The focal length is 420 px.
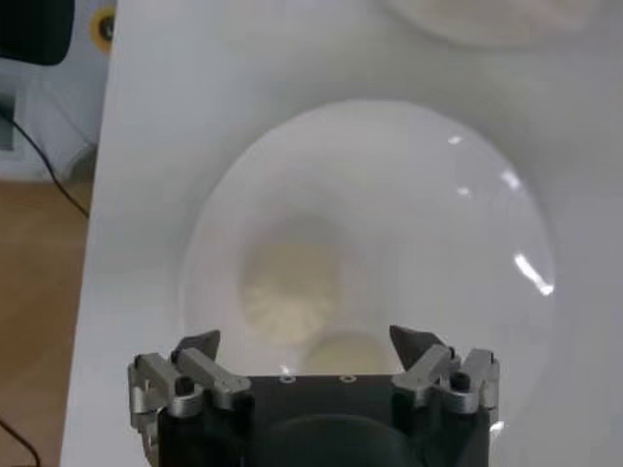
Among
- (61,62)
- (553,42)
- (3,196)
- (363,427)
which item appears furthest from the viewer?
(3,196)

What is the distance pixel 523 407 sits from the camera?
0.38 metres

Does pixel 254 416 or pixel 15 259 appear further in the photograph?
pixel 15 259

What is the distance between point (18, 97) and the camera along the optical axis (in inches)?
30.31

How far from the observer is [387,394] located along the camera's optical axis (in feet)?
0.52

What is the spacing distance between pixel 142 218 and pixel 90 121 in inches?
23.80

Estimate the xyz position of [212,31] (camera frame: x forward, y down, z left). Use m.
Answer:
(0.330, -0.161, 0.079)

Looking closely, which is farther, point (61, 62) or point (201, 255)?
point (61, 62)

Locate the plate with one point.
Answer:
(388, 190)

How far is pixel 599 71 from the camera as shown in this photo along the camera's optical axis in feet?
1.31

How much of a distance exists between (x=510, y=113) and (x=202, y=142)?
27.2 cm

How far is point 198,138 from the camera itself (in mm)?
329

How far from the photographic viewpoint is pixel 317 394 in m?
0.15

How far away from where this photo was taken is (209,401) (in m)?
0.15

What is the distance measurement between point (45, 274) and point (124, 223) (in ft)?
2.81

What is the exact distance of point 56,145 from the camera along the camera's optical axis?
79.3 cm

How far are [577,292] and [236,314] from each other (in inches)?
12.43

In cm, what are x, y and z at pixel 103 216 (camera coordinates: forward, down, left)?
(31.6, -1.3, 16.2)
